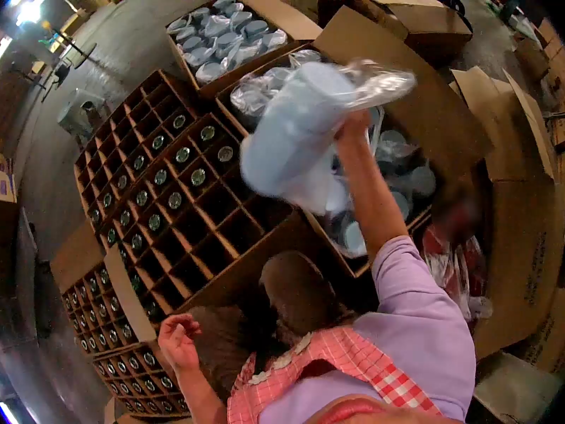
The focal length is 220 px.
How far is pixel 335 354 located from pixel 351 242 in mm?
344

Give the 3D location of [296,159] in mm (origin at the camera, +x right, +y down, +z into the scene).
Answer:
(25, -92, 375)

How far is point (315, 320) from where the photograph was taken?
0.40 metres

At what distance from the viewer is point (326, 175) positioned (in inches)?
17.49

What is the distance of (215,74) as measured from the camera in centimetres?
62.8

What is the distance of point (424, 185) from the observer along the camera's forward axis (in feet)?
1.78

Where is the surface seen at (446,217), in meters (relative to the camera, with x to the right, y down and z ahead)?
(0.495, 0.017, 0.523)

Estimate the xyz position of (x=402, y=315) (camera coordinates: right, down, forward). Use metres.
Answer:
(0.140, 0.119, 0.205)

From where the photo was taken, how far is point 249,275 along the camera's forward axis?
604 millimetres

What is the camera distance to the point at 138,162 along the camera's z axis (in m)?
0.68

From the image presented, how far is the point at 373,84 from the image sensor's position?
27.0 centimetres

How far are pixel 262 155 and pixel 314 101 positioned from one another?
16.3 centimetres

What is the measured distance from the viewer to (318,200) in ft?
1.54

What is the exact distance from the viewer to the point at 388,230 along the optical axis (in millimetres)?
337

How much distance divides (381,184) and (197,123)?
63.0 centimetres
